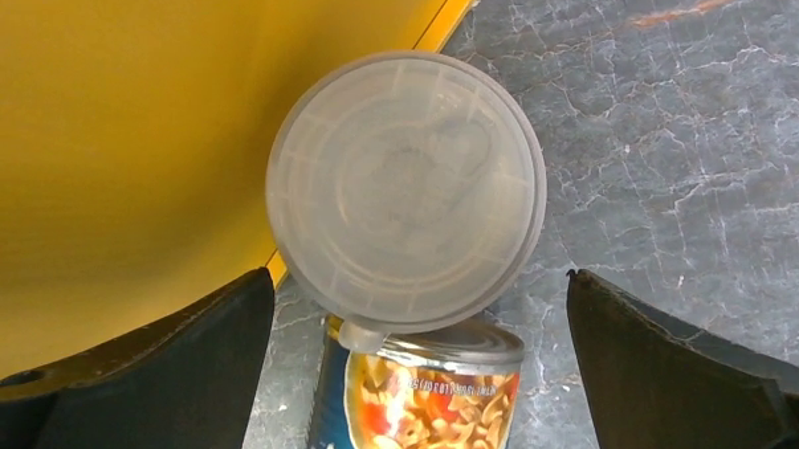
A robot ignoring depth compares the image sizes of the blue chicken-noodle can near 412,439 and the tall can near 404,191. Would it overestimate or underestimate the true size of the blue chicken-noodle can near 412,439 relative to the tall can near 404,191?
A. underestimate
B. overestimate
A.

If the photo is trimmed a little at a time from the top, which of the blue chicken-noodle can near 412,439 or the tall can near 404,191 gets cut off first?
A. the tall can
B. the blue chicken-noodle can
A.

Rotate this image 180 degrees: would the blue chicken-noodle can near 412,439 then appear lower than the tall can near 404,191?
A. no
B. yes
A.

